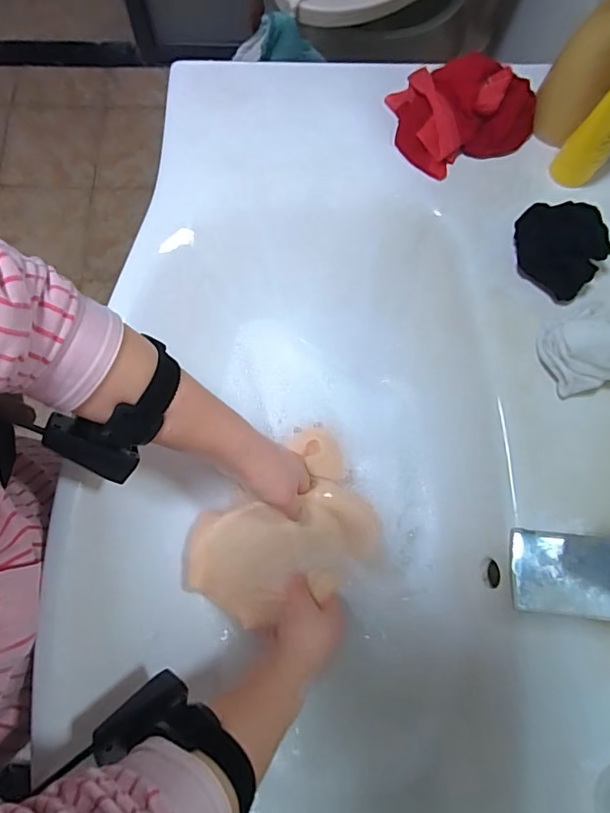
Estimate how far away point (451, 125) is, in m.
0.436
